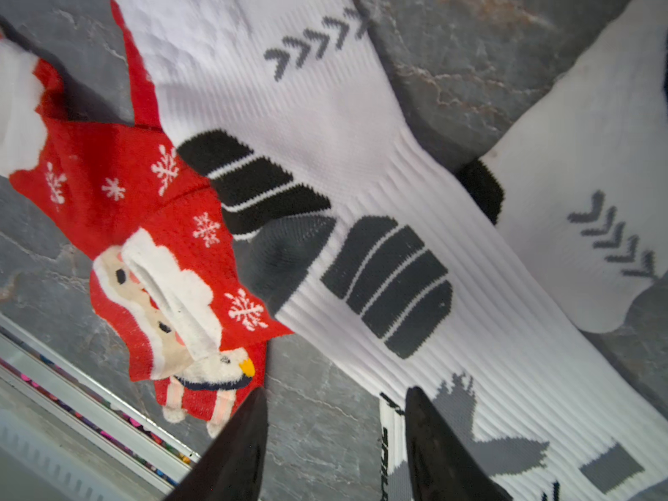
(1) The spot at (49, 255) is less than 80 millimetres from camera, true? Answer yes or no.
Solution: no
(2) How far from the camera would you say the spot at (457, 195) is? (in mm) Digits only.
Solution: 119
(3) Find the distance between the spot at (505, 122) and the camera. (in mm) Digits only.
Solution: 118
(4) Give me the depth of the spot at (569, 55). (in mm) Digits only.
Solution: 108
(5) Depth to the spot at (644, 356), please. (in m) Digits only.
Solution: 0.13
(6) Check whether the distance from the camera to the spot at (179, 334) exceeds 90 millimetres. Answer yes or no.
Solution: yes
